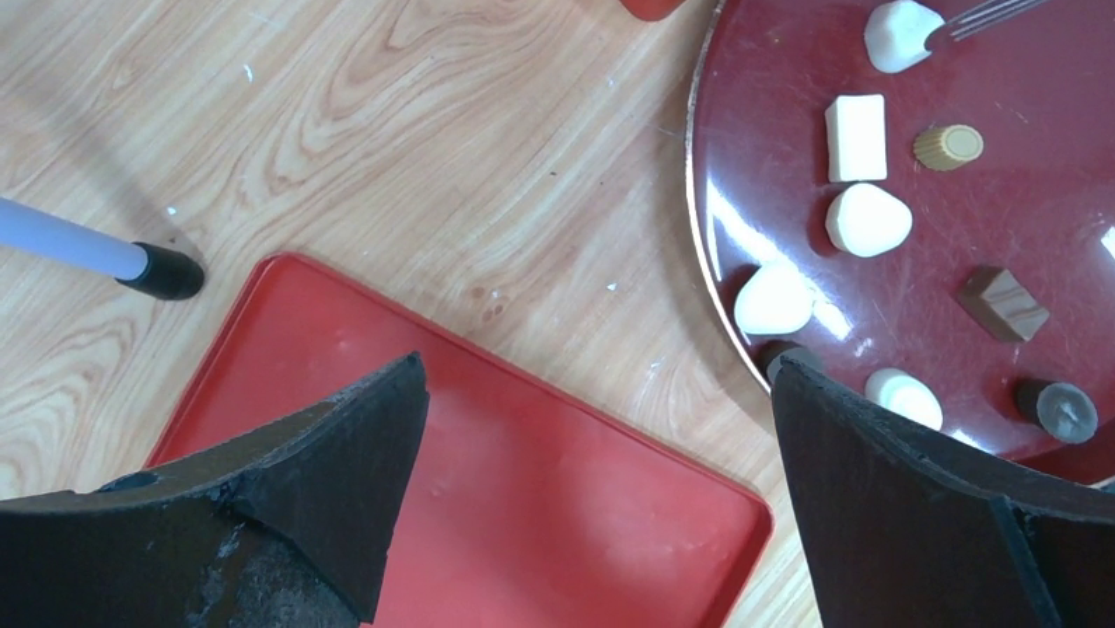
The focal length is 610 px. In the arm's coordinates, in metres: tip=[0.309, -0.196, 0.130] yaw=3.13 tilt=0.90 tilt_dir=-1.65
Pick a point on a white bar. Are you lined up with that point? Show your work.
White bar: pixel (35, 231)
Where the gripper would land if lowered straight down: (574, 338)
Error right in the image ≈ -0.165 m
Error up in the image ≈ 0.034 m
Image right, in the arm's axes = (cos(yaw), sin(yaw)) = (cos(3.13), sin(3.13)) = (-1.000, 0.012)
Image up, in the arm's axes = (-sin(yaw), cos(yaw)) = (-0.012, -1.000)
Move = error right · image right + error up · image up = -0.165 · (-1.000, 0.012) + 0.034 · (-0.012, -1.000) = (0.165, -0.036) m
Target = tip + move = (0.309, -0.196) + (0.165, -0.036) = (0.474, -0.232) m
Distance to move = √(0.165² + (-0.036)²) = 0.169 m
Lined up (within 0.02 m)? 0.169 ≥ 0.02, so no
